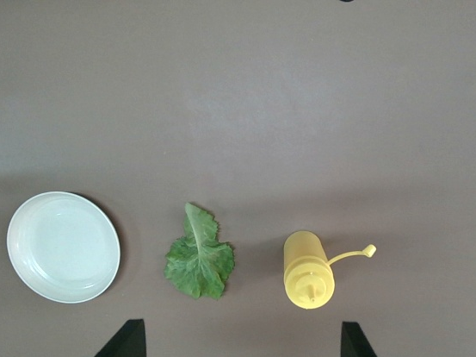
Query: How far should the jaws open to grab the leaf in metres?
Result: about 0.113 m
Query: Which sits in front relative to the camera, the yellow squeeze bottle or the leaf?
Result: the yellow squeeze bottle
